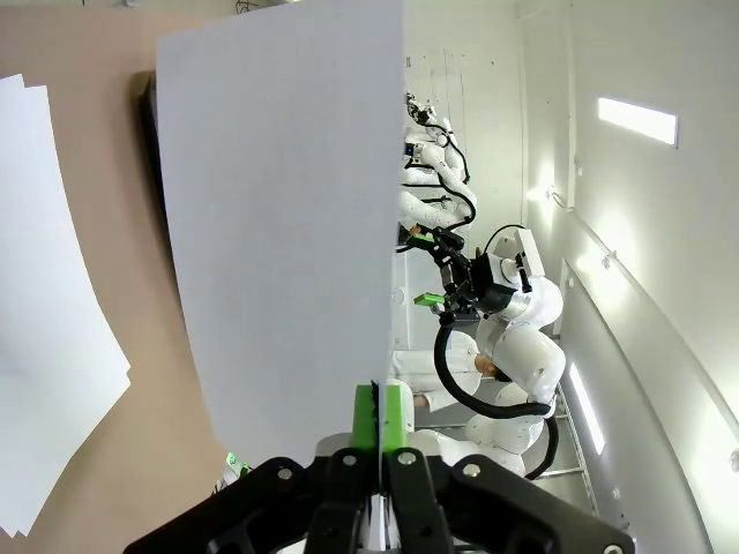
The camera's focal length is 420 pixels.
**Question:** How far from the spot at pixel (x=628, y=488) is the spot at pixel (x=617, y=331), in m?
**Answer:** 1.247 metres

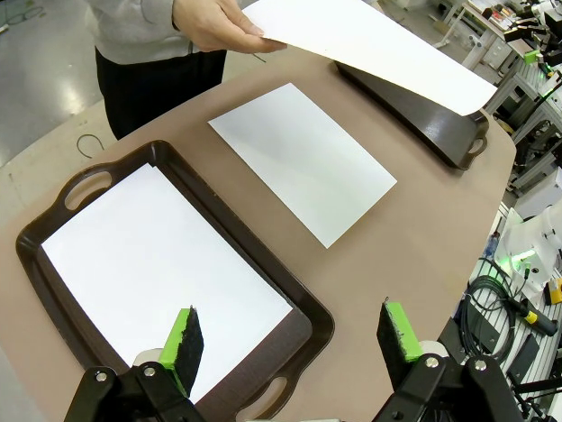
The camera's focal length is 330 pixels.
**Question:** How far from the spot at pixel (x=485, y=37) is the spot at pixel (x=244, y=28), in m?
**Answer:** 1.964 metres

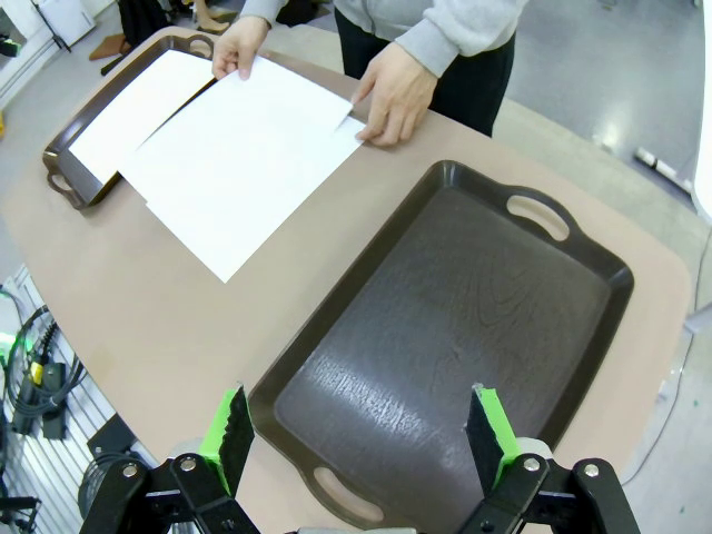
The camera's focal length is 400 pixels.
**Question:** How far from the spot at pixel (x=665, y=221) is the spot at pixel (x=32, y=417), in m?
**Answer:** 2.733 metres

